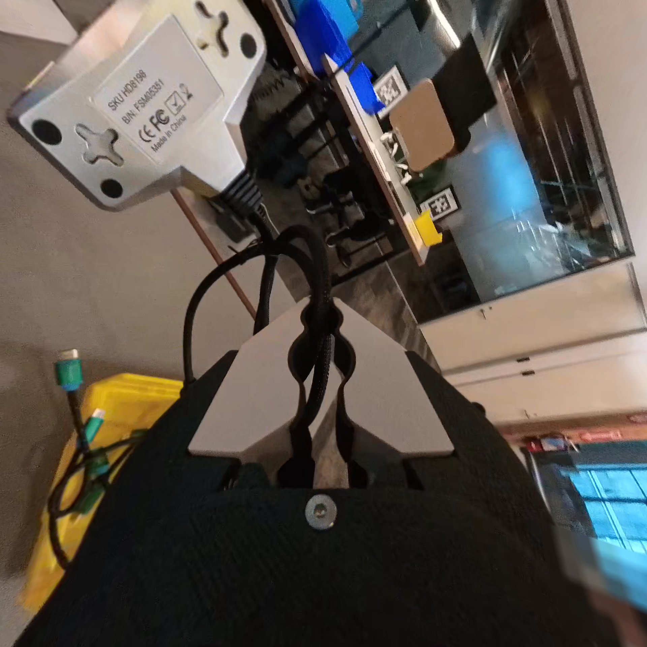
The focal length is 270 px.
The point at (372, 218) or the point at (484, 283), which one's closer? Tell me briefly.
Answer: It looks like the point at (372, 218) is nearer.
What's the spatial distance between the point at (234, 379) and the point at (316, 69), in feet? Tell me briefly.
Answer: ~6.7 ft
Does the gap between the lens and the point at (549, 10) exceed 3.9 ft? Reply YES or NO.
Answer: YES
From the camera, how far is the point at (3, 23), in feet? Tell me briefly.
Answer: Estimated at 1.4 ft.
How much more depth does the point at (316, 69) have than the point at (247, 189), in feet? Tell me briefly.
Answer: My estimate is 4.6 ft.
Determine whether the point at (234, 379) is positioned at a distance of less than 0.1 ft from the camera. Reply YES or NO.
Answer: NO
